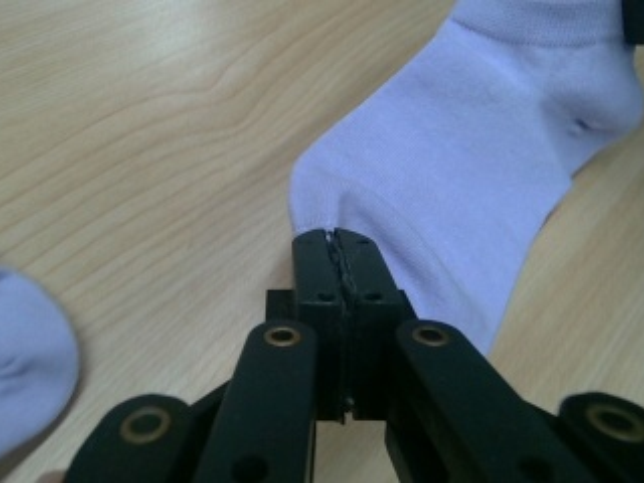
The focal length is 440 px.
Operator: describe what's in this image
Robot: A black gripper with closed jaws is over a pale purple sock on a light wood-grain surface, with another pale purple item partly visible at the left edge.
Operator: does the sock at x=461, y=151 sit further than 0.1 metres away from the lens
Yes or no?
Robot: Yes
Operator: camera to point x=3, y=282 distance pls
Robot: Point x=3, y=282 sits about 0.135 metres away.
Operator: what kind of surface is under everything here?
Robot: Light wood-grain tabletop
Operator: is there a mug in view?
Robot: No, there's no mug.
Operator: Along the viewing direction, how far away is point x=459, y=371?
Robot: The depth is 0.065 metres.
